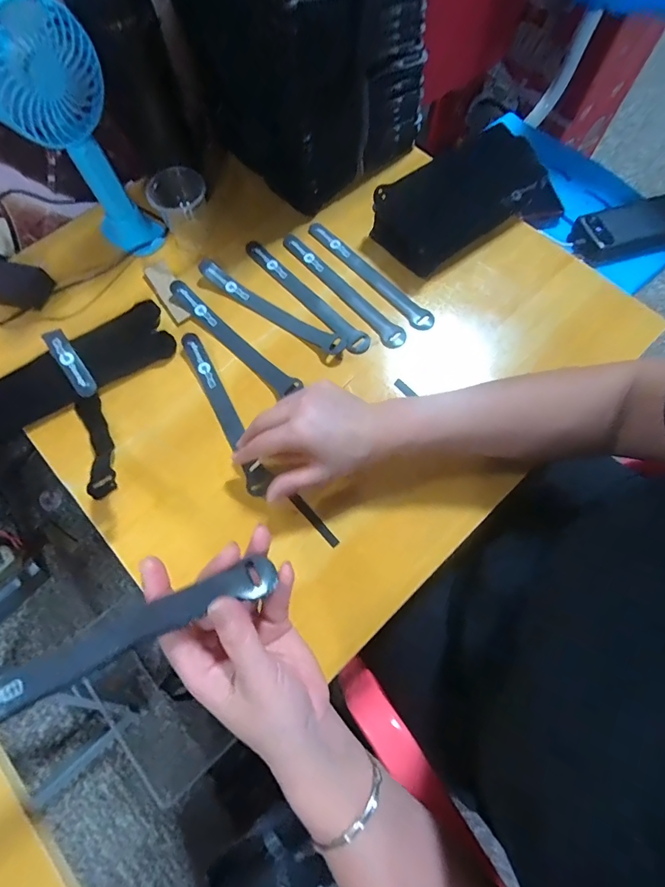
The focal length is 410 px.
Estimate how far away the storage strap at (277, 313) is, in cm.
45.8
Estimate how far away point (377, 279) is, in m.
0.47
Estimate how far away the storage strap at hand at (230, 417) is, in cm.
42.9
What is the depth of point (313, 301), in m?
0.46
